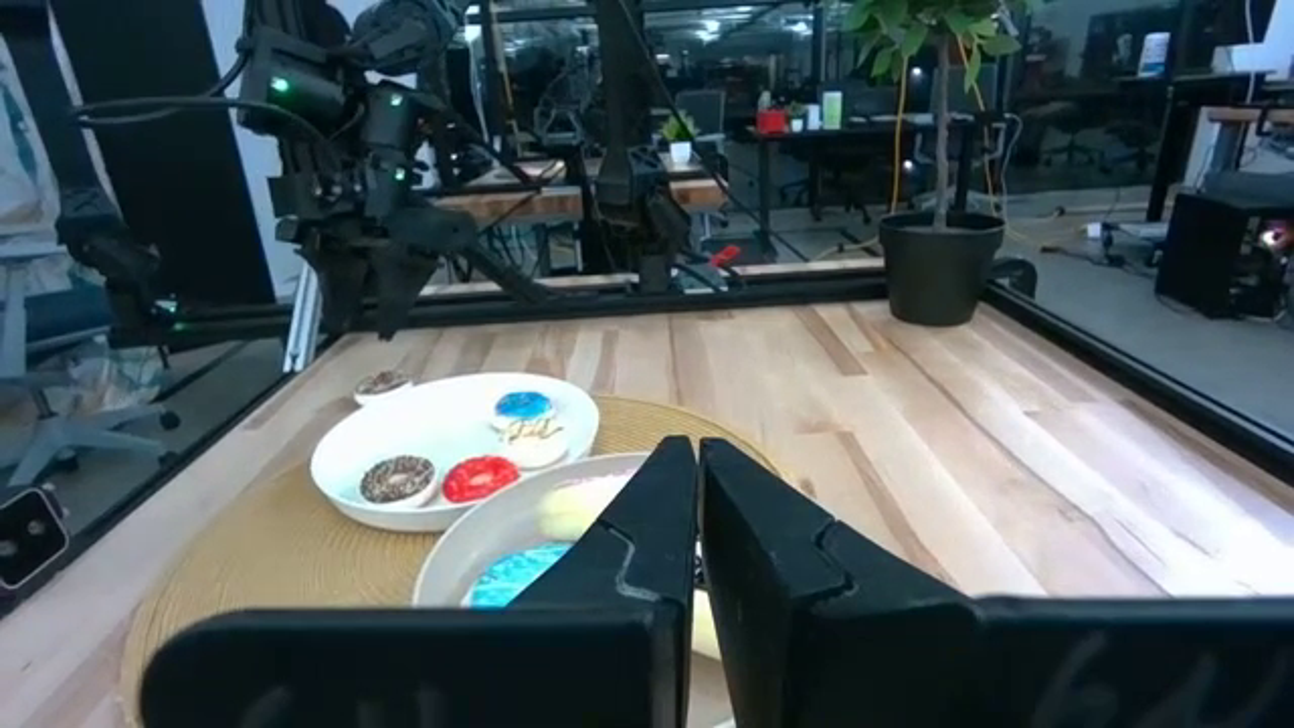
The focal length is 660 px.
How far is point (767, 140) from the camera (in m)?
3.78
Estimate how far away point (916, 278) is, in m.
0.65
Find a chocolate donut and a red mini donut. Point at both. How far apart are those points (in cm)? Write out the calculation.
Chocolate donut: pixel (397, 478), depth: about 41.8 cm
Red mini donut: pixel (482, 474), depth: about 40.8 cm
Offset across the image: about 5.7 cm
Depth offset = 41.8 - 40.8 = 1.0 cm
Straight-line distance = sqrt(offset across the image^2 + depth offset^2) = sqrt(5.7^2 + 1.0^2) = 5.8 cm
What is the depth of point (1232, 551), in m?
0.33
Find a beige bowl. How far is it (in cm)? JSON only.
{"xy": [496, 532], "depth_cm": 35.0}
